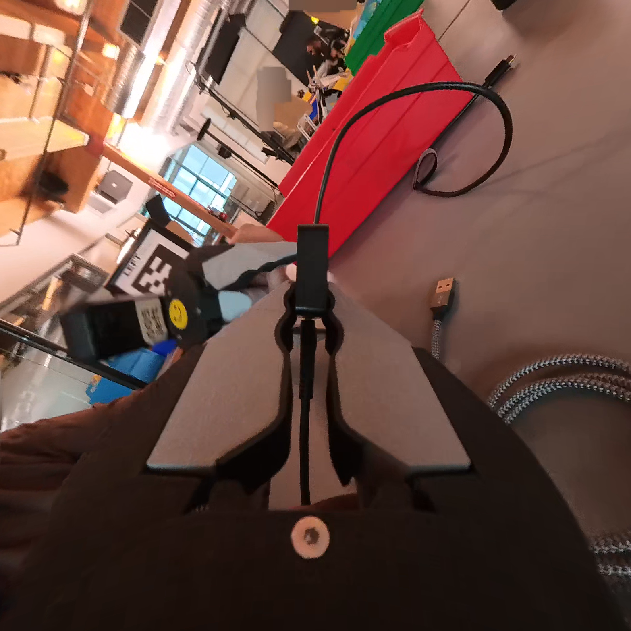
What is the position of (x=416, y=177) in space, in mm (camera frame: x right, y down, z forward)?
(113, -154, 362)

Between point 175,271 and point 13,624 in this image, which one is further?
point 175,271

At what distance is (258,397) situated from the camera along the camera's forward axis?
3.08 inches

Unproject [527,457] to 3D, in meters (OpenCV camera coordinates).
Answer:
(0.043, 0.029, 0.067)

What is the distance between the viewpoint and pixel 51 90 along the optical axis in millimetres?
3839

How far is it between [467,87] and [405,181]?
0.16m

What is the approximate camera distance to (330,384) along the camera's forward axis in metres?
0.08

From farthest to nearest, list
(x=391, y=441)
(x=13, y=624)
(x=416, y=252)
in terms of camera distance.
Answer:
(x=416, y=252) → (x=391, y=441) → (x=13, y=624)

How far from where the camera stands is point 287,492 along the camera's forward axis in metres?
0.27

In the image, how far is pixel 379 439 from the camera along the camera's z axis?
69mm

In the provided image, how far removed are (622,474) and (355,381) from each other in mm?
109

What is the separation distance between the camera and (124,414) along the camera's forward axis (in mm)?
73

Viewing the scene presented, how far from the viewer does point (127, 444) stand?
67 mm

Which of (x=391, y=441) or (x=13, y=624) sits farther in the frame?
(x=391, y=441)

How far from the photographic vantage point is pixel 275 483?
0.29m

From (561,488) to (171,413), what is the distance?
0.473 ft

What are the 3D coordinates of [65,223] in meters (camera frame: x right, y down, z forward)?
(-3.798, -1.395, 4.850)

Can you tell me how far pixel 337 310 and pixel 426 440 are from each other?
5.4cm

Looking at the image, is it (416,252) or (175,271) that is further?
(416,252)

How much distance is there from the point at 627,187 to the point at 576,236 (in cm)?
3.1

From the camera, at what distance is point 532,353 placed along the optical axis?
16.2cm

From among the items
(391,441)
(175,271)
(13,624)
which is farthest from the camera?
(175,271)

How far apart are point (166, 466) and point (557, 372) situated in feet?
0.54
